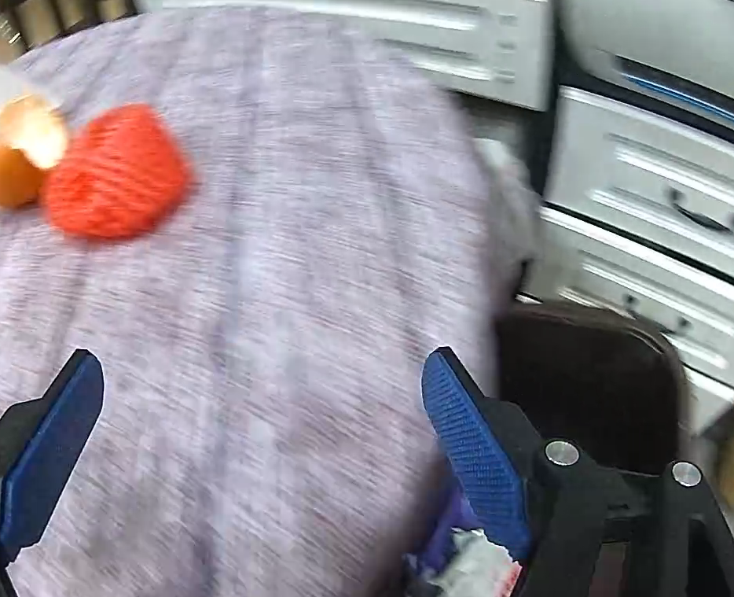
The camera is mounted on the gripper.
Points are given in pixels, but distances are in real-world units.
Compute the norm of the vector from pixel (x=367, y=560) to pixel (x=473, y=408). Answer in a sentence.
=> In the real scene, pixel (x=367, y=560) and pixel (x=473, y=408) are separated by 7.2 cm, point to point.
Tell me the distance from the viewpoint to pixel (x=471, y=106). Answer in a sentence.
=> Pixel (x=471, y=106) lies at roughly 61.5 cm from the camera.
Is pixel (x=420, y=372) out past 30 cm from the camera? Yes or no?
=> no
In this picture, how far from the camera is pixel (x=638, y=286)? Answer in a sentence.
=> The z-distance from the camera to pixel (x=638, y=286) is 61.1 cm.
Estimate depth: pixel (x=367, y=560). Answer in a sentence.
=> Pixel (x=367, y=560) has a depth from the camera of 13.6 cm.
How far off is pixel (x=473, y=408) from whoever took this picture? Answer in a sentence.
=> The camera is separated from pixel (x=473, y=408) by 9.9 cm.
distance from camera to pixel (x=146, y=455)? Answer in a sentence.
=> In this image, the depth of pixel (x=146, y=455) is roughly 15.7 cm.
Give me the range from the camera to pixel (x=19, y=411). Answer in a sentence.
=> The z-distance from the camera to pixel (x=19, y=411) is 7.7 cm.
